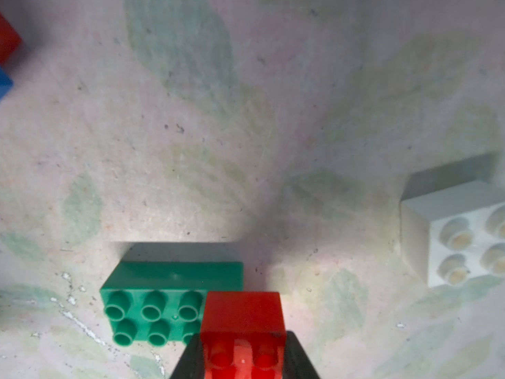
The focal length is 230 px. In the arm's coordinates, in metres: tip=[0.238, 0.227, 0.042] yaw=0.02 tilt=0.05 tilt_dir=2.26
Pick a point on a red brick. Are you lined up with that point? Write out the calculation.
Red brick: at (243, 312)
Going straight down, the gripper lands at: (238, 339)
Gap right in the picture ≈ 0.002 m
Gap up in the picture ≈ 0.016 m
Picture right, in the arm's axes = (cos(yaw), sin(yaw)) = (cos(0.02), sin(0.02)) = (1.000, 0.020)
Picture up, in the arm's axes = (-sin(yaw), cos(yaw)) = (-0.020, 1.000)
Move = gap right × picture right + gap up × picture up = 0.002 × (1.000, 0.020) + 0.016 × (-0.020, 1.000) = (0.002, 0.016) m
Target = tip + move = (0.238, 0.227) + (0.002, 0.016) = (0.240, 0.243) m
Length of the move = √(0.002² + 0.016²) = 0.016 m
Lined up (within 0.02 m)? 0.016 < 0.02, so yes
